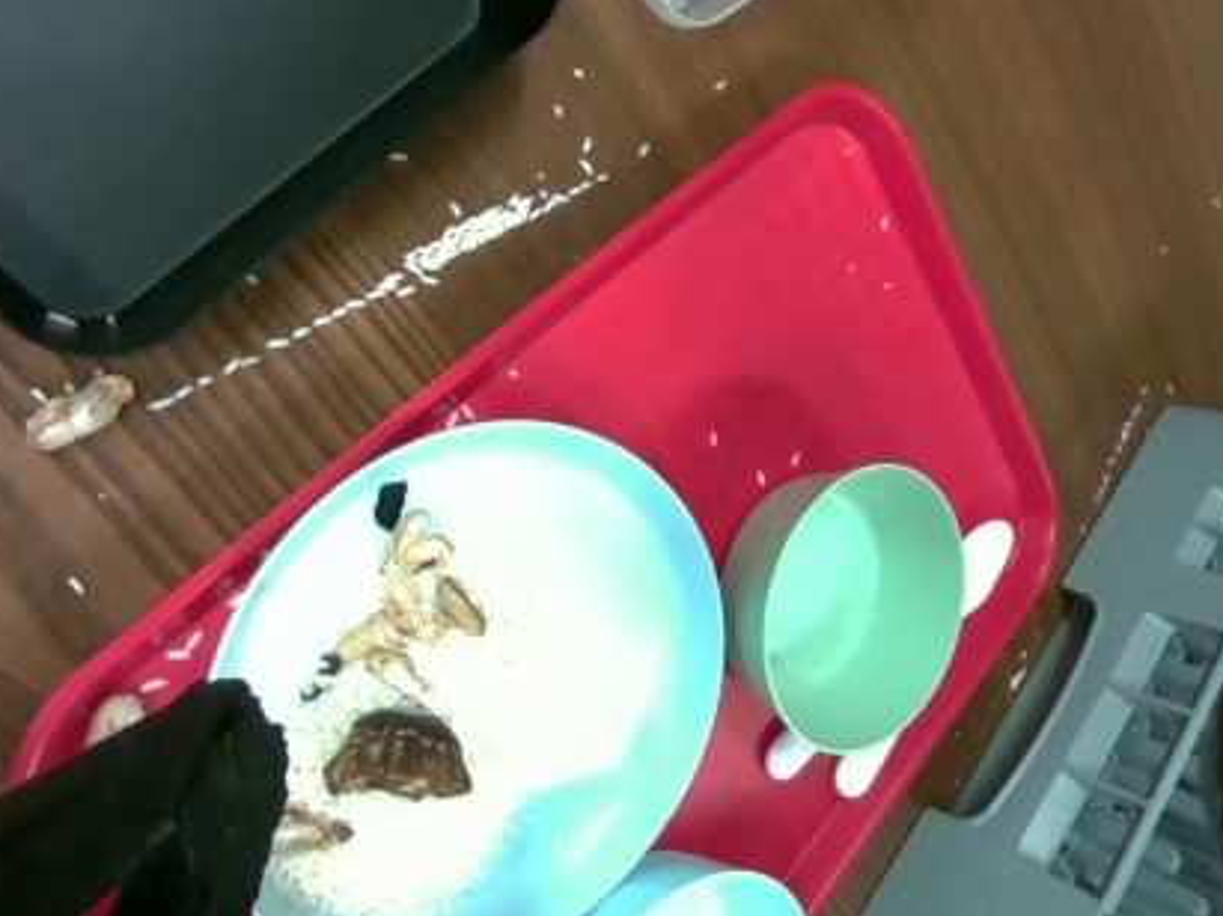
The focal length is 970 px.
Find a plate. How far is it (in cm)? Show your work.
Position in the image: (537, 599)
Opposite edges: (215, 670), (721, 670)
Span in the image = 721 − 215 = 506 px
True span ≈ 17.5 cm
Depth = focal length × true span / span in the image = 970 × 17.5 / 506 = 33.5 cm
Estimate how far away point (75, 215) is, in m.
0.260
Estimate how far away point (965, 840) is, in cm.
47.7
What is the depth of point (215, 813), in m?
0.085
